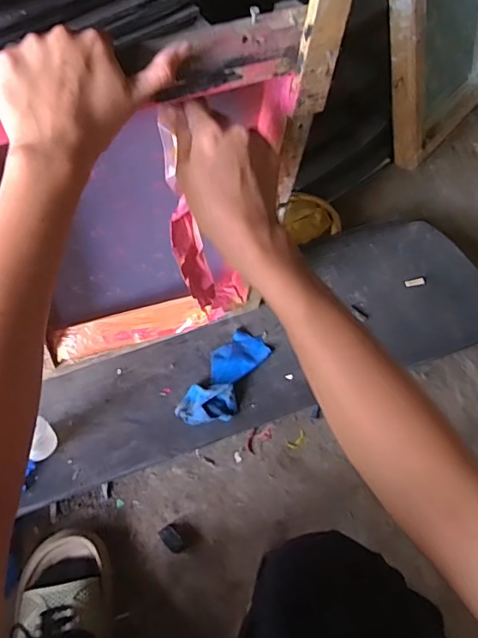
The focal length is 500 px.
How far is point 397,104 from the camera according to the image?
30.95 inches

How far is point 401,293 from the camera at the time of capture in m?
0.730

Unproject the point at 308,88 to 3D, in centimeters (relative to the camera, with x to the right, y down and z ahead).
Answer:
(5.4, -17.8, 37.0)

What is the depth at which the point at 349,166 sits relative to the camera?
0.776m

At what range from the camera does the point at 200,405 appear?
0.621m

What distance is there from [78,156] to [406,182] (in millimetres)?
744

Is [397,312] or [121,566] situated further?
[397,312]

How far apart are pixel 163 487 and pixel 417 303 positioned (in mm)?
418

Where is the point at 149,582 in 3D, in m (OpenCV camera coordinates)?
(-0.110, 0.304, 0.629)

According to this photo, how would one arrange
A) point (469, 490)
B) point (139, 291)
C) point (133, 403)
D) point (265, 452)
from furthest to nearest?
1. point (265, 452)
2. point (133, 403)
3. point (139, 291)
4. point (469, 490)

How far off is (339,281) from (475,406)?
0.816 feet

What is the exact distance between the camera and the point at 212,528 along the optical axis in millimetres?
656

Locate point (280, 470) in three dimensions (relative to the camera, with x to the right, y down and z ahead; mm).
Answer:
(48, 188, 689)

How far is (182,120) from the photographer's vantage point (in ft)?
1.116

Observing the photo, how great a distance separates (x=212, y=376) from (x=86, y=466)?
0.185m

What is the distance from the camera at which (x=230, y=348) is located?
2.191 feet

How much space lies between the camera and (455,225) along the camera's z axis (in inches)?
35.31

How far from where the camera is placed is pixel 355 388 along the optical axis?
0.338 meters

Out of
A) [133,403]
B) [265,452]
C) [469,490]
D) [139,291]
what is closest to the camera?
[469,490]

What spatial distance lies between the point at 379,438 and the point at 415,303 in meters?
0.419

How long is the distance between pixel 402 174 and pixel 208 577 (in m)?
0.688

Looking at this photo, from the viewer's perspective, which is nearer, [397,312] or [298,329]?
[298,329]

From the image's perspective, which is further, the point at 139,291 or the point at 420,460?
the point at 139,291
